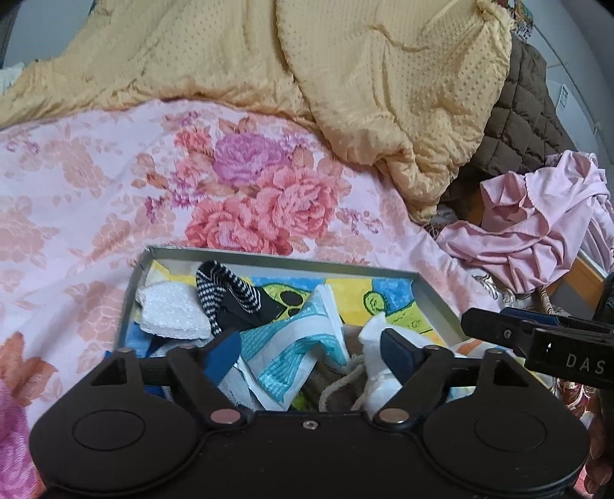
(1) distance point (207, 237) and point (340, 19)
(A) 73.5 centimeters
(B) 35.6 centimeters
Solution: (A) 73.5 centimeters
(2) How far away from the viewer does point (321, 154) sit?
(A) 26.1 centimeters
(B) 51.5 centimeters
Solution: (B) 51.5 centimeters
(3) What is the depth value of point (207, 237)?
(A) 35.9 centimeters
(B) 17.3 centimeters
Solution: (A) 35.9 centimeters
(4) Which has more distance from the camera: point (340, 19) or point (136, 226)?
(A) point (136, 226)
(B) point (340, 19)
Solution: (B) point (340, 19)
